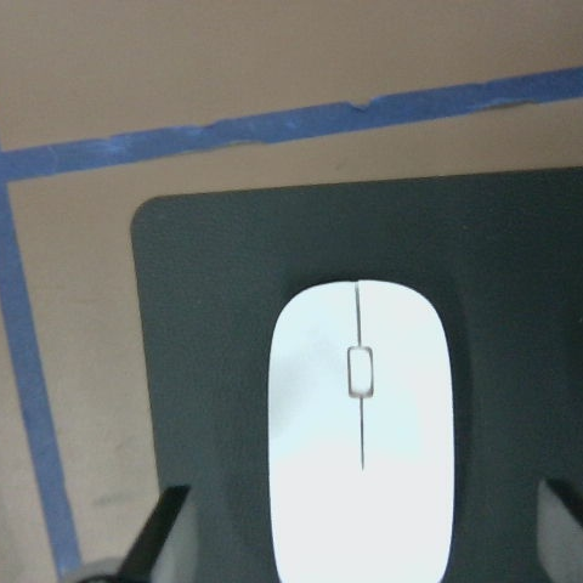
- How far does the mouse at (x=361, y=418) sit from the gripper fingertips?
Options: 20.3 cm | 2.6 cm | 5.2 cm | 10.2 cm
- 2.6 cm
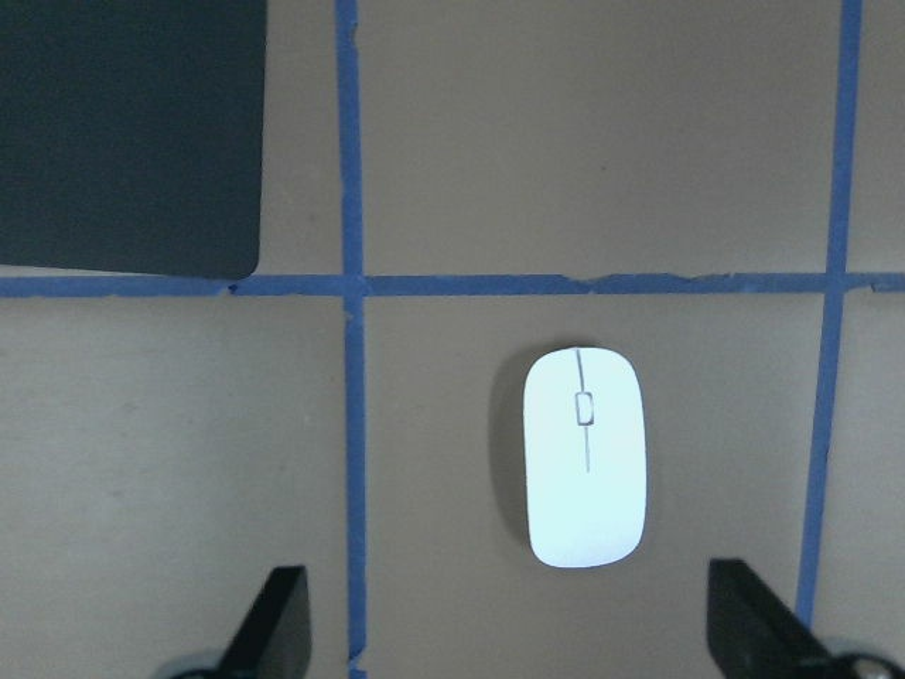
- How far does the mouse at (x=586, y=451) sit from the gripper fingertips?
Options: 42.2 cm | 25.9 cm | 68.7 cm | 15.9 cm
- 15.9 cm
